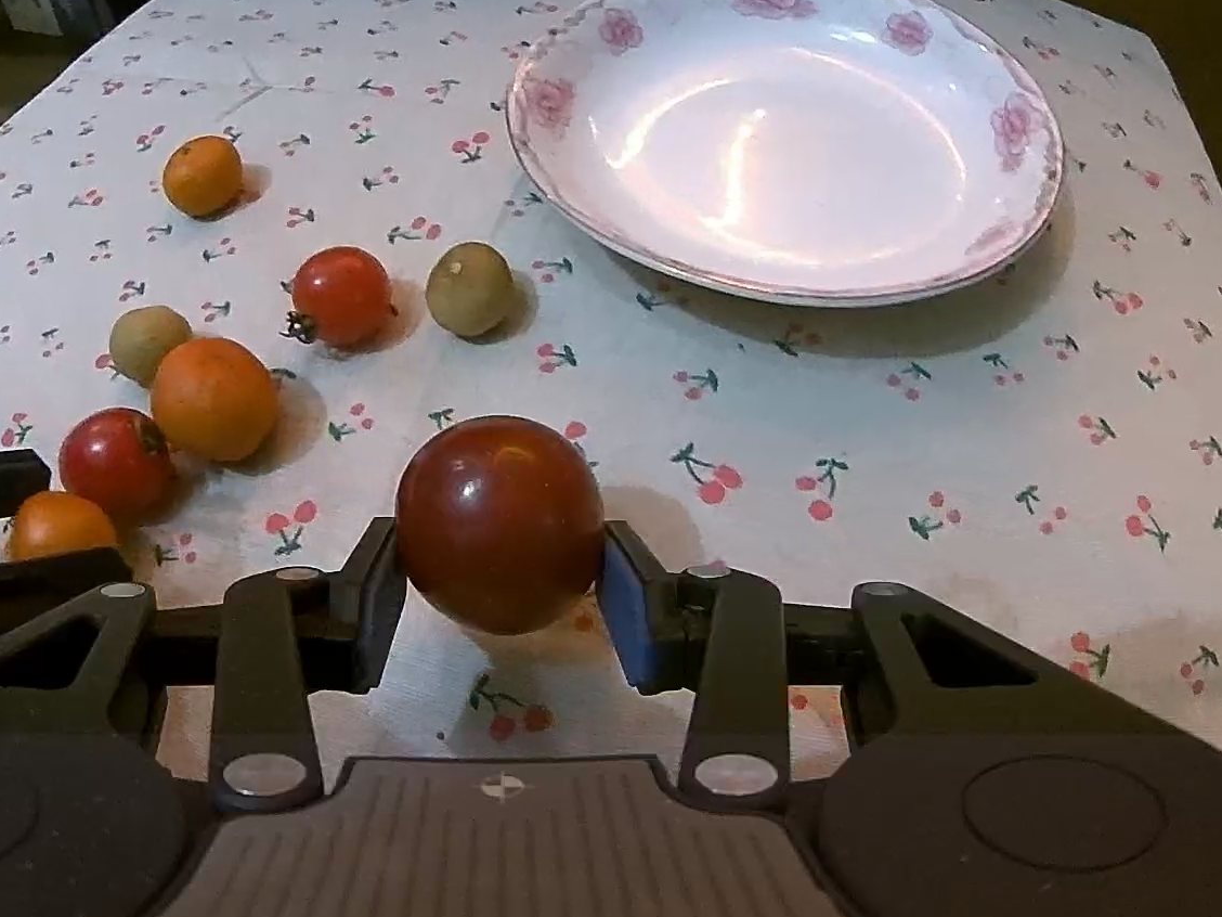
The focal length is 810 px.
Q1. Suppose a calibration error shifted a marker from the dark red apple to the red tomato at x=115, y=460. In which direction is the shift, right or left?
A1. left

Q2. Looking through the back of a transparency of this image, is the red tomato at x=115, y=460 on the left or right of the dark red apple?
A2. right

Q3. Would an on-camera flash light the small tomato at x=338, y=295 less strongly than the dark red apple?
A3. yes

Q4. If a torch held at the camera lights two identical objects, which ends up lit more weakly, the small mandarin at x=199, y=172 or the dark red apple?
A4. the small mandarin

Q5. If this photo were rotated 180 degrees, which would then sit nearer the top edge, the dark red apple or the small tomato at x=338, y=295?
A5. the dark red apple

